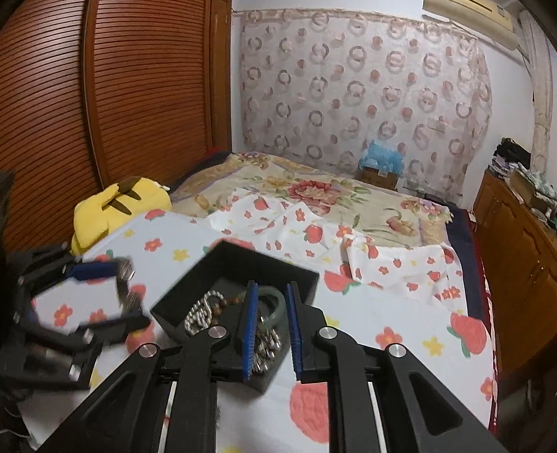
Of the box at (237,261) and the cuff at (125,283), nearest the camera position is the cuff.
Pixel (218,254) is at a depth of 27 cm.
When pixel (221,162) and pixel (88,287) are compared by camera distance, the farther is pixel (221,162).
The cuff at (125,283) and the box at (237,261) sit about 15 cm from each other.
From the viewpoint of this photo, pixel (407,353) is 6 cm away.
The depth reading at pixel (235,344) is 7 cm.
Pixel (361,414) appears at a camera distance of 4 cm.
